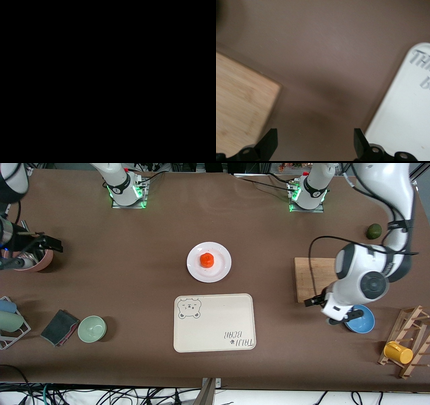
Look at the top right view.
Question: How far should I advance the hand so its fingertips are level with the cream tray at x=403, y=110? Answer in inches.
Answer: around 5.2 inches

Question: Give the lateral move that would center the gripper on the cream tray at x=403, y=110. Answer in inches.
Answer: right by 7.6 inches

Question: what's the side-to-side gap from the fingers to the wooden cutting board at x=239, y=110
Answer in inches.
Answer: left by 7.6 inches

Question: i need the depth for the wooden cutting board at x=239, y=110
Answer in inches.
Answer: around 12.3 inches

